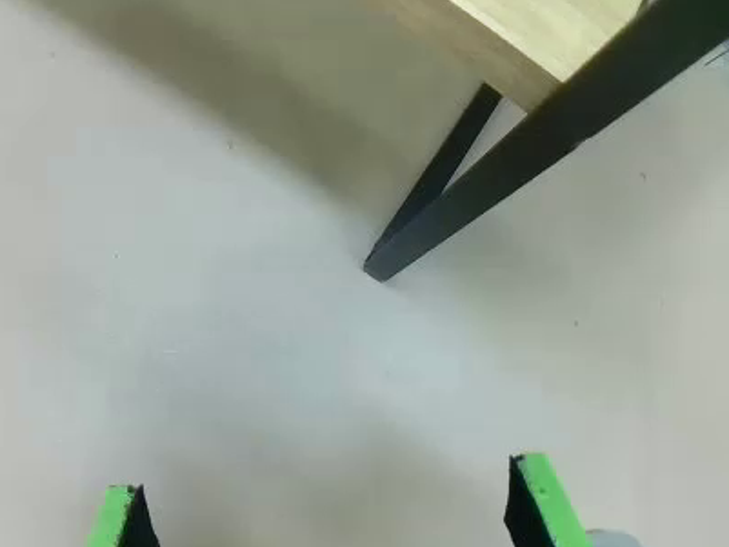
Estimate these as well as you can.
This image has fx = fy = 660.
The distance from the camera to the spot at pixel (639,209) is 29.8cm.
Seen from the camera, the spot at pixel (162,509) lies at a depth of 23.0cm.
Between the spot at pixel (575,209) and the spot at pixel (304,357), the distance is 14.0cm.
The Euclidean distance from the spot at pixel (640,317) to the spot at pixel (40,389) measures 26.1cm.
